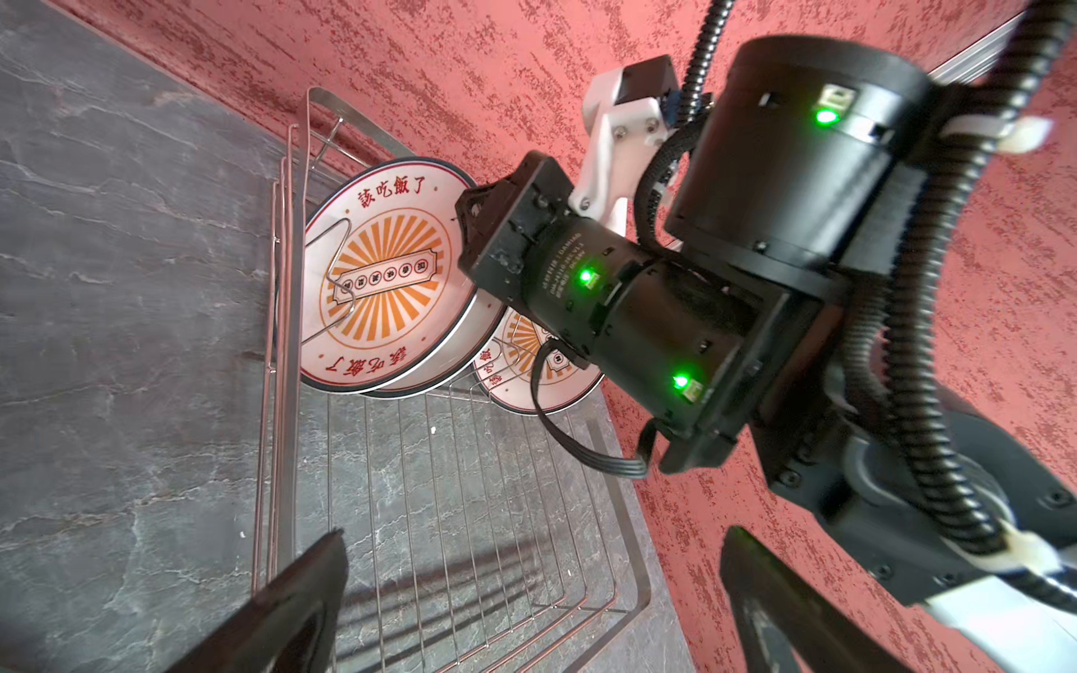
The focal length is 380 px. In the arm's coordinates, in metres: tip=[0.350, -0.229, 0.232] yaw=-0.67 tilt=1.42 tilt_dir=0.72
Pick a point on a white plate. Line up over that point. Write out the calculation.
White plate: at (383, 279)
Spot straight below the gripper: (191, 671)
Offset right in the image ≈ -0.030 m (measured in the arm's xy plane; from this camera angle, the point appears right of the landing spot)
Offset up in the image ≈ 0.197 m
Image right, in the arm's axes = (cos(yaw), sin(yaw)) = (cos(-0.67), sin(-0.67)) = (0.784, -0.621)
Image up, in the arm's axes = (-sin(yaw), cos(yaw)) = (0.621, 0.784)
Move = offset right × image right + offset up × image up = -0.030 × (0.784, -0.621) + 0.197 × (0.621, 0.784) = (0.099, 0.173) m
Target = tip + move = (0.350, -0.229) + (0.099, 0.173) = (0.449, -0.056) m
Distance to move = √(0.099² + 0.173²) = 0.199 m
Lined up to begin with (within 0.02 m)? 0.199 ≥ 0.02, so no
